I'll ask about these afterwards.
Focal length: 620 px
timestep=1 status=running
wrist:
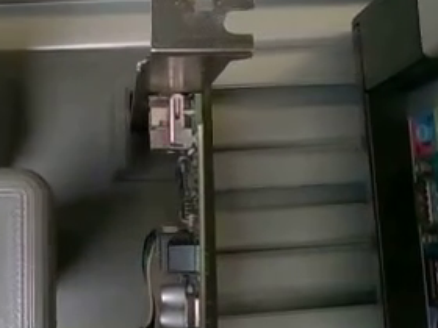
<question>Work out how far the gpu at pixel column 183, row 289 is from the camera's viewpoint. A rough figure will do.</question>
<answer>It's roughly 16 cm from the lens.</answer>
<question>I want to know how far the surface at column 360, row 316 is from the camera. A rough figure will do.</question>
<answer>The surface at column 360, row 316 sits about 25 cm away.</answer>
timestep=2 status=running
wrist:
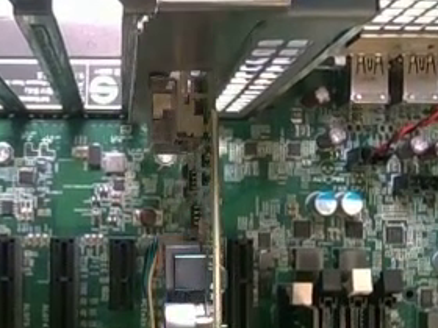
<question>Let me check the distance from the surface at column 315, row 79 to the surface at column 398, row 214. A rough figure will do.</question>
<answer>Roughly 6 cm in a straight line.</answer>
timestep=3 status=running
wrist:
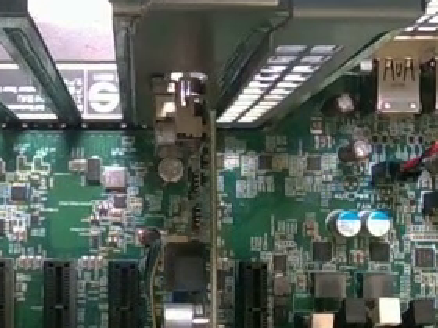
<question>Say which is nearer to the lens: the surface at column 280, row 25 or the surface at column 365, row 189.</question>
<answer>The surface at column 280, row 25 is in front.</answer>
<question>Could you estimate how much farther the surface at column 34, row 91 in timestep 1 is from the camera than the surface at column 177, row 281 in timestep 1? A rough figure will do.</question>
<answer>Estimated 7 cm.</answer>
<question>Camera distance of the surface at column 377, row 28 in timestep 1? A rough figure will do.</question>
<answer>23 cm.</answer>
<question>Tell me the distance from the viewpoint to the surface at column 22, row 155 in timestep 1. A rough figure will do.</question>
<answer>Estimated at 22 cm.</answer>
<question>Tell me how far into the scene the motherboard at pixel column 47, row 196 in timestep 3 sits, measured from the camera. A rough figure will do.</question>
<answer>Approximately 20 cm.</answer>
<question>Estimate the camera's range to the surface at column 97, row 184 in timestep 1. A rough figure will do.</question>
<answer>Somewhere near 23 cm.</answer>
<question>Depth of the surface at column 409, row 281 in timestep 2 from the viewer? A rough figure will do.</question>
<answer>It's about 23 cm away.</answer>
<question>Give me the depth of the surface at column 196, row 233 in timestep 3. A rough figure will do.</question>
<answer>Estimated at 20 cm.</answer>
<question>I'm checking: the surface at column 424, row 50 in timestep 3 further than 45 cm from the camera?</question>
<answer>no</answer>
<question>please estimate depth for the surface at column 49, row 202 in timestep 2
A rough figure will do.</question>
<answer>It's about 21 cm away.</answer>
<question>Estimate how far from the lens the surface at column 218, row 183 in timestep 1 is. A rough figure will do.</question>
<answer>About 24 cm from the camera.</answer>
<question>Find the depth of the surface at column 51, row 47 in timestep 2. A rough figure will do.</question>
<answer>It's 14 cm away.</answer>
